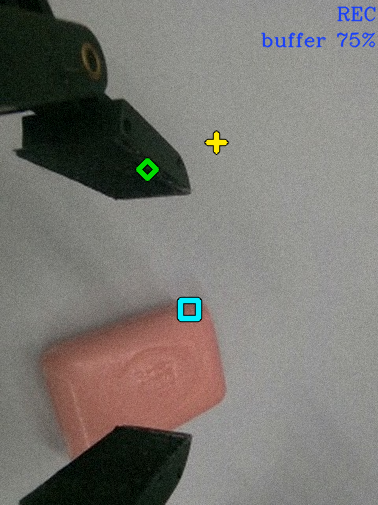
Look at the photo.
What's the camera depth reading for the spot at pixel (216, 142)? 0.201 m
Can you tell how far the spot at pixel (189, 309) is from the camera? 0.156 m
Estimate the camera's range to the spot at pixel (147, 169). 0.080 m
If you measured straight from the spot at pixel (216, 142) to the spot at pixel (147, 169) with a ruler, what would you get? 0.131 m
